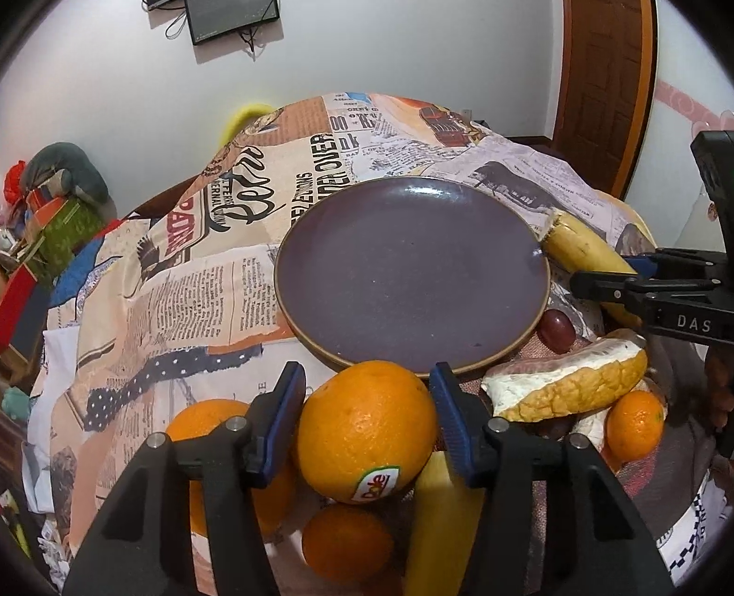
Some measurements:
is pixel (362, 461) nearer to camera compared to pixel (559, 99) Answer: yep
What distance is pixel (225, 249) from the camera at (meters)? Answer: around 0.227 m
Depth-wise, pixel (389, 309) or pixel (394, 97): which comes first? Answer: pixel (389, 309)
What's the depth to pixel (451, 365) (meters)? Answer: around 0.138 m
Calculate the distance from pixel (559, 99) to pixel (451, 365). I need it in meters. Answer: around 2.393 m
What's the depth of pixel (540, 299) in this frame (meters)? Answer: around 0.153 m
